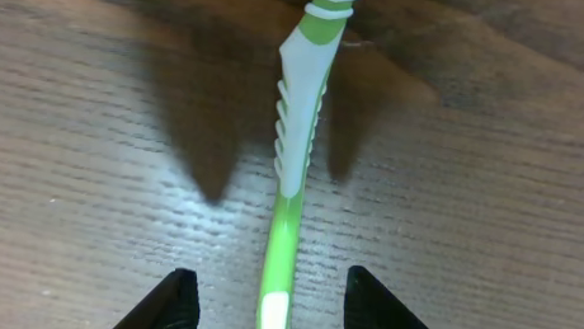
Q1. On the wrist camera, does the arm need to shift up or down to be pointed dead at the toothbrush @ (309, 50)?
A1. Up

Q2. Say whether the toothbrush @ (309, 50) is left of the gripper. Answer yes or no.
A2. No

Q3. How much further along its pointing direction must the tool tip go to reach the level of the toothbrush @ (309, 50)?
A3. 1.2 centimetres

